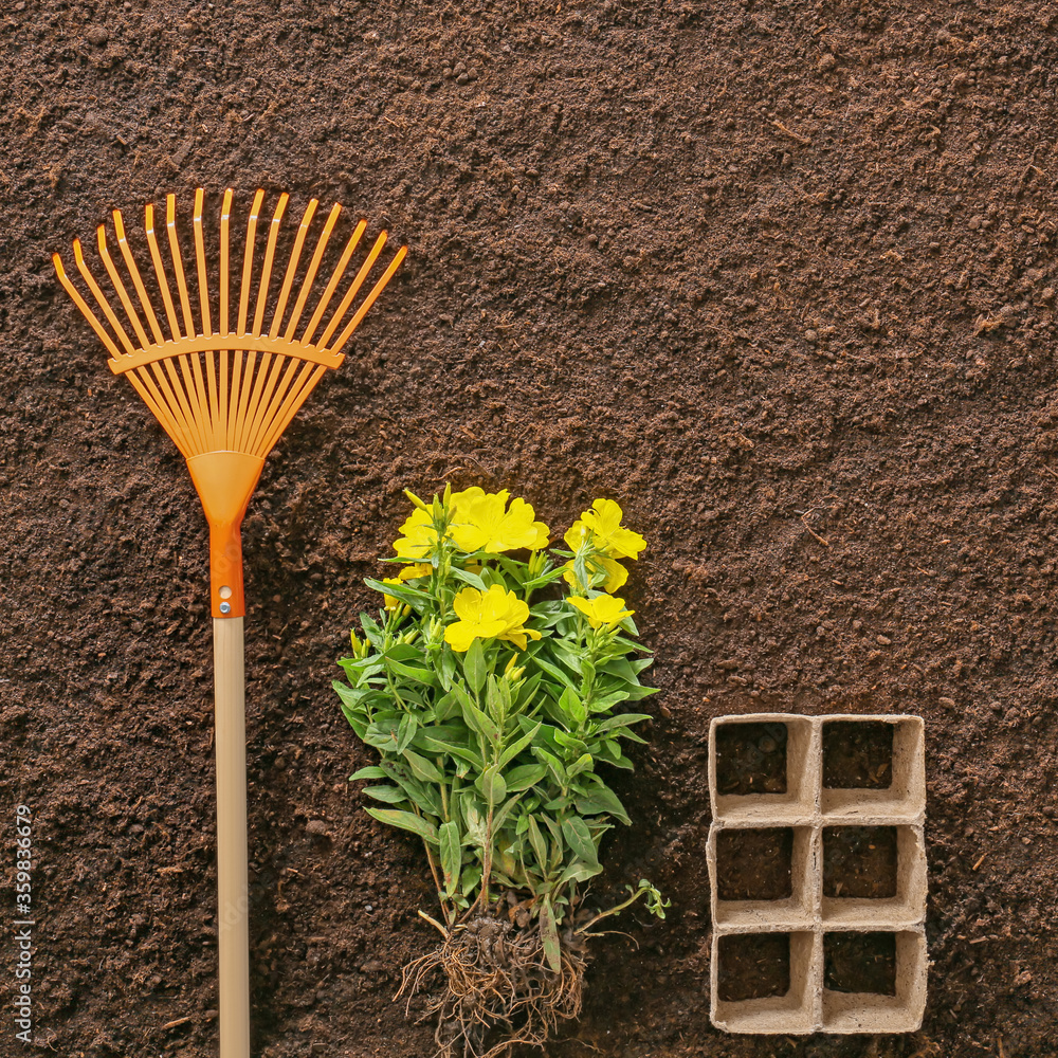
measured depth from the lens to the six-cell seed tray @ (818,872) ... 61.5cm
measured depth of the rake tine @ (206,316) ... 62.4cm
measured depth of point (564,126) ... 65.2cm
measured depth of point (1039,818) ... 64.7cm
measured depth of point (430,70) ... 65.2cm
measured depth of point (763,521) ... 65.0cm
